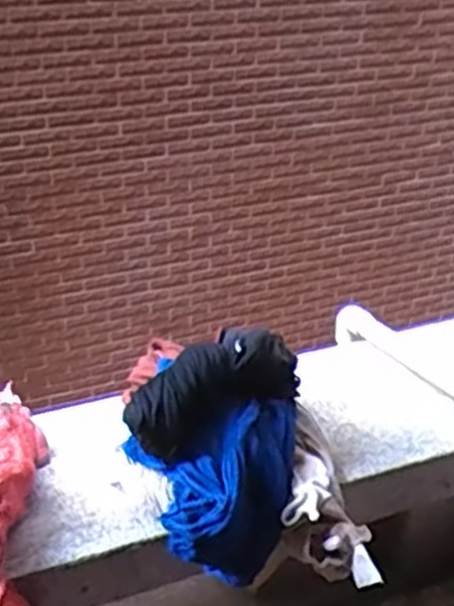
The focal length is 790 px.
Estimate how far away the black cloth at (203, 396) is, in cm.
59.8
